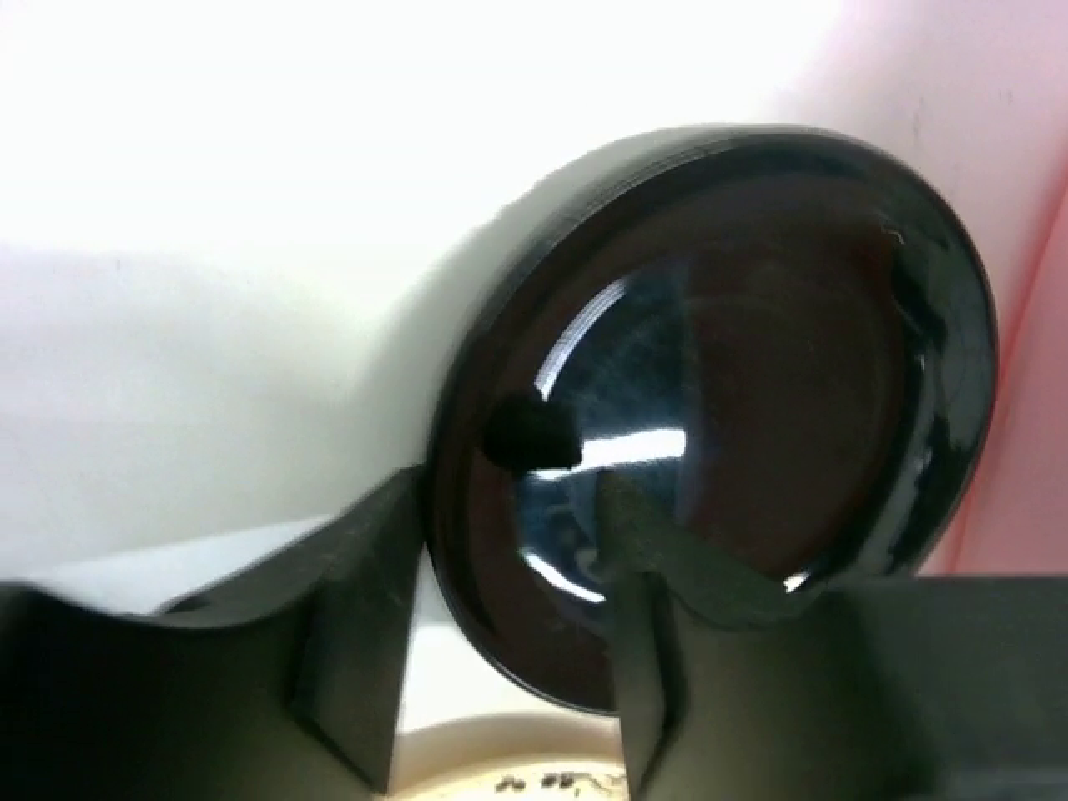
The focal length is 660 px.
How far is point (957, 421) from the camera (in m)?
0.168
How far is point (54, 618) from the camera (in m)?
0.038
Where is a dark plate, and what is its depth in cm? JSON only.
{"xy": [758, 324], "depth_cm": 14.4}
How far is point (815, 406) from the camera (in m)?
0.156
